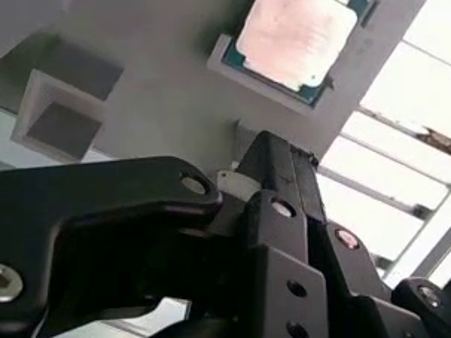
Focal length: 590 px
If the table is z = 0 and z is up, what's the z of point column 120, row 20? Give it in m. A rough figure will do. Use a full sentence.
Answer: Measured up from the table, point column 120, row 20 is at 0.00 m.
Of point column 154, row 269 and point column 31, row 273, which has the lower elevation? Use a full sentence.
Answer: Of point column 154, row 269 and point column 31, row 273, point column 154, row 269 is lower.
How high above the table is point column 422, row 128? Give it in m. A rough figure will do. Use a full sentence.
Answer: Measured up from the table, point column 422, row 128 is at 0.00 m.
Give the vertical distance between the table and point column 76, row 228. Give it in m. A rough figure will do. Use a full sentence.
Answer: Relative to the table, the height of point column 76, row 228 is 0.20 m.
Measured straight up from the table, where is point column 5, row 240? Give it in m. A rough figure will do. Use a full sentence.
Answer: Measured up from the table, point column 5, row 240 is at 0.21 m.
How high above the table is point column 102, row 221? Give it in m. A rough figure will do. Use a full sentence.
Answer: Point column 102, row 221 is 0.19 m above the table.
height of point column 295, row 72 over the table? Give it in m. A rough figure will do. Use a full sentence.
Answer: Point column 295, row 72 is 0.02 m above the table.
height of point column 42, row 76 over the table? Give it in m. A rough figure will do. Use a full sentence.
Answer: Point column 42, row 76 is 0.04 m above the table.
